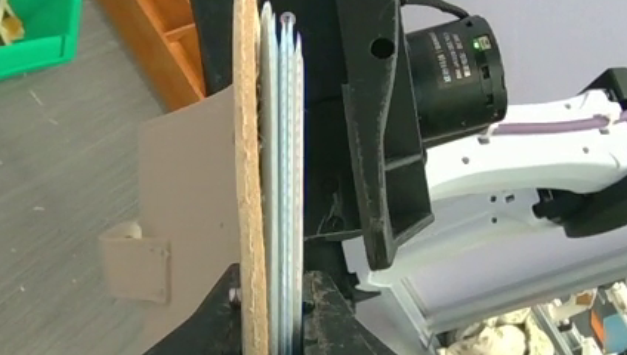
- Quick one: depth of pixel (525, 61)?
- about 0.835m
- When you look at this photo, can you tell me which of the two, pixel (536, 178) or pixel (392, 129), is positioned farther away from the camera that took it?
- pixel (536, 178)
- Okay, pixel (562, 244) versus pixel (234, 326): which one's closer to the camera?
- pixel (234, 326)
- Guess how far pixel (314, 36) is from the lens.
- about 0.233m
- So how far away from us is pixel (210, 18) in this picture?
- about 0.219m
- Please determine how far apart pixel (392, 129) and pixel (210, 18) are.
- about 0.075m
